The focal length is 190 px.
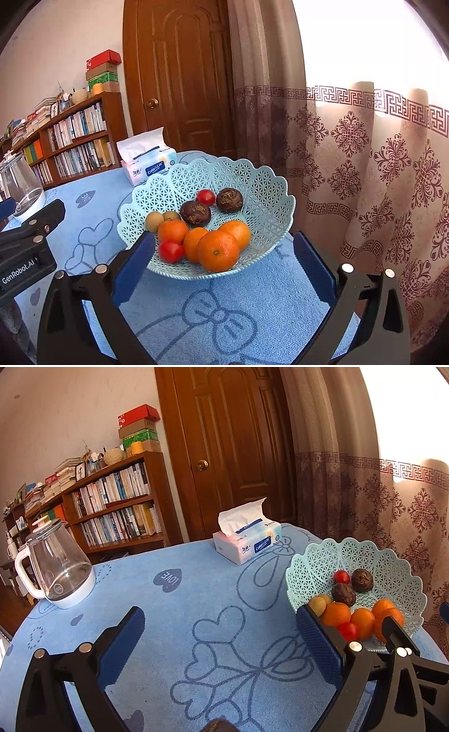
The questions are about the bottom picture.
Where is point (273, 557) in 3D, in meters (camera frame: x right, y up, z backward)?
(0.097, -0.016, -0.369)

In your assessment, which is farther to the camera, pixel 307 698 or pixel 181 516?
pixel 181 516

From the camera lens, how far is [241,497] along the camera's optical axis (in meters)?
1.216

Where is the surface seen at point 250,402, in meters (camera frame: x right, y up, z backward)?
(0.166, 0.932, -0.929)

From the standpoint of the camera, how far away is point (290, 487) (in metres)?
1.160

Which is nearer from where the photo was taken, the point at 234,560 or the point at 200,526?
the point at 234,560

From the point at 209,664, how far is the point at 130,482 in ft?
3.822

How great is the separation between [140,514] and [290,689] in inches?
47.10

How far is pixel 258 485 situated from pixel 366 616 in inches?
44.30

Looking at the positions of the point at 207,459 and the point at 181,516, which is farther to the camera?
the point at 181,516

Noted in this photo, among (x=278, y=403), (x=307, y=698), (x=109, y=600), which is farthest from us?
(x=278, y=403)

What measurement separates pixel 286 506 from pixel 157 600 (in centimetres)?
111.9

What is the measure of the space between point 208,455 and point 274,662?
1.193 m

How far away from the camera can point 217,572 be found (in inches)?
14.10

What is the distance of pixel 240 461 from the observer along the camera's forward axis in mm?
1119

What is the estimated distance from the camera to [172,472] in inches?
46.08

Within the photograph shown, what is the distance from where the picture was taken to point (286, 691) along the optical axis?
0.482 feet

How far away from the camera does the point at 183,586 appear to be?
13.15 inches

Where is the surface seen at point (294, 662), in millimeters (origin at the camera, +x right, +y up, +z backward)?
(80, -128, -176)

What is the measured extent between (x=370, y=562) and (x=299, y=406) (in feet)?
2.752

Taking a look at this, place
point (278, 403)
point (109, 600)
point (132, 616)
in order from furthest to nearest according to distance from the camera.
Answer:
point (278, 403)
point (109, 600)
point (132, 616)

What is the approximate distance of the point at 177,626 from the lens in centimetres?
25.1

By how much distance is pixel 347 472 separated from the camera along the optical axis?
677 mm
